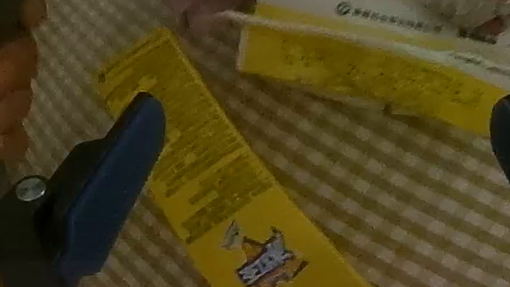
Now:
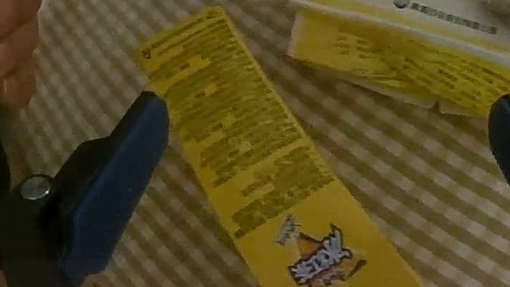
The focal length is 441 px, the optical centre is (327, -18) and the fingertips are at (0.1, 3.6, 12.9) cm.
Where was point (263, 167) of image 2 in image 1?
[207, 176]
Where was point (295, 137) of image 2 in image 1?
[235, 147]
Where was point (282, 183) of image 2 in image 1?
[224, 191]
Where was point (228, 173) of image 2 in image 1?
[177, 184]
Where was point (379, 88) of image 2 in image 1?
[328, 94]
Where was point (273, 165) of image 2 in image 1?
[216, 174]
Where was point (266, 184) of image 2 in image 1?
[210, 192]
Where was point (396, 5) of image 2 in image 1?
[338, 12]
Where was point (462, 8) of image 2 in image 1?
[405, 9]
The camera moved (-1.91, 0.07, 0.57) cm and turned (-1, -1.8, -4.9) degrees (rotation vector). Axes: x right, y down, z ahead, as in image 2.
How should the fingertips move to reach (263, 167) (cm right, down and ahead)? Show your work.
Same point in image 1: (207, 176)
Lens distortion: too large to triangulate
Estimated depth ≈ 11.7 cm
Right of the camera ≈ -1.8 cm
Down from the camera ≈ 5.3 cm
From the fingertips = (right, down, depth) - fingertips = (-1.8, 5.3, 11.7) - (0.1, 3.6, 12.9) = (-1.9, 1.7, -1.2) cm
Would closing now pinch that exact spot? maybe
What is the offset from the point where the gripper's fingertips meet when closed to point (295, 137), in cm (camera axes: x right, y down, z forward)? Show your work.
Same point in image 1: (235, 147)
Lens distortion: too large to triangulate
Estimated depth ≈ 12.4 cm
Right of the camera ≈ -0.9 cm
Down from the camera ≈ 4.6 cm
From the fingertips = (right, down, depth) - fingertips = (-0.9, 4.6, 12.4) - (0.1, 3.6, 12.9) = (-1.0, 1.0, -0.5) cm
Would closing now pinch that exact spot? yes
